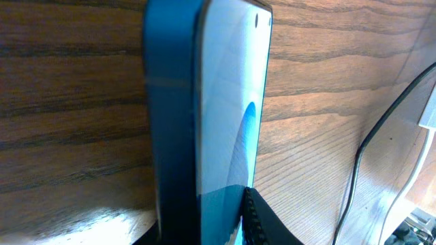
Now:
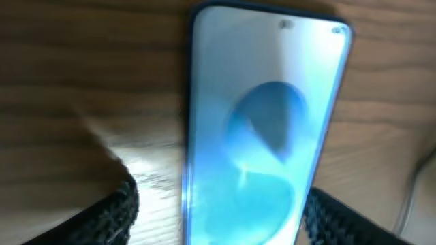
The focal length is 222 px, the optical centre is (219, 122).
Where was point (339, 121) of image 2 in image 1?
[284, 117]
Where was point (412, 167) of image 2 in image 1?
[354, 148]
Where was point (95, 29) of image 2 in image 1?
out of view
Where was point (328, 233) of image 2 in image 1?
on the gripper
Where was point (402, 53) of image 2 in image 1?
[339, 40]
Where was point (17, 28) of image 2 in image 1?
out of view
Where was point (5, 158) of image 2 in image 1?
out of view
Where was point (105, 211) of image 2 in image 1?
on the gripper
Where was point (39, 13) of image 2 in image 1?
out of view
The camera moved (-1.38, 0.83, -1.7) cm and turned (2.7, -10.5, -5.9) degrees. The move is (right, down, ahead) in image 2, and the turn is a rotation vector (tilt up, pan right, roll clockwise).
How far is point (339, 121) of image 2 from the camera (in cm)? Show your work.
In image 1: (284, 117)
Lens distortion: small
With the camera's turn undone = (284, 117) rotated by (-2.7, 10.5, 5.9) degrees = (331, 137)
Shift in y = 137 - 121 = 16 px
Pixels from centre = 137 - 122 = 15 px
Depth = (focal length · move down - pixels from centre · move ahead) / shift = (222 · 0.83 - 15 · (-1.7)) / 16 = (184.26 - (-25.5)) / 16 = 209.76 / 16 = 13.1 cm
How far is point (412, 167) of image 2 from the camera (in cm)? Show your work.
In image 1: (354, 148)
Lens distortion: small
With the camera's turn undone = (354, 148) rotated by (-2.7, 10.5, 5.9) degrees = (414, 182)
Shift in y = 182 - 167 = 15 px
Pixels from centre = 182 - 122 = 60 px
Depth = (focal length · move down - pixels from centre · move ahead) / shift = (222 · 0.83 - 60 · (-1.7)) / 15 = (184.26 - (-102)) / 15 = 286.26 / 15 = 19.1 cm
